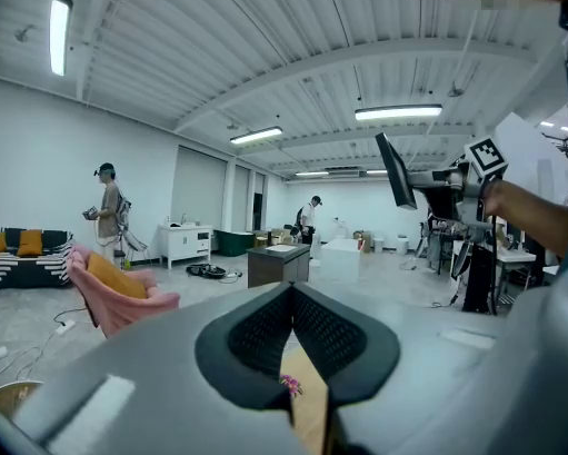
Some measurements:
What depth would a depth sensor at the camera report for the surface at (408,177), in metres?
0.27m
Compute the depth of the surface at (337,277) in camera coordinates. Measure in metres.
3.07m
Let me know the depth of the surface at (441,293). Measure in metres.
2.09m
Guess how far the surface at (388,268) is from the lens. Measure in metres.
3.59m
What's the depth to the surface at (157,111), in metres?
2.26m
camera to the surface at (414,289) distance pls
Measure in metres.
2.39m
